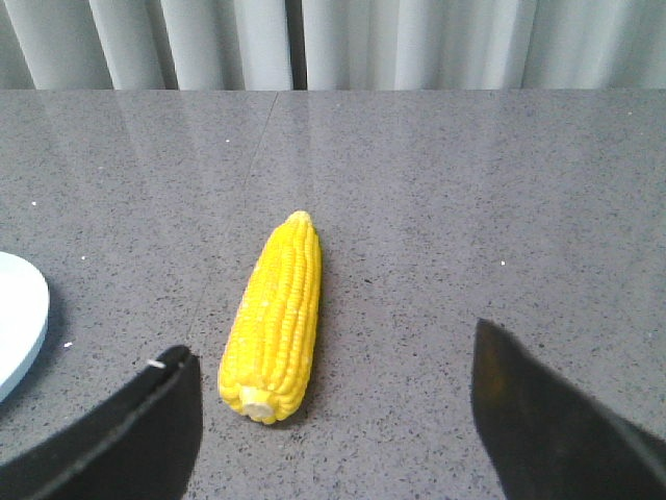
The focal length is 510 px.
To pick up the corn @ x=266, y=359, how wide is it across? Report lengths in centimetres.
4.8 centimetres
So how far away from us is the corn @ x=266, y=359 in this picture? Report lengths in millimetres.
277 millimetres
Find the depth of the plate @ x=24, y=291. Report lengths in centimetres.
37.1 centimetres
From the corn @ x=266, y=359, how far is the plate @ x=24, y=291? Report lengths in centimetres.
20.9 centimetres
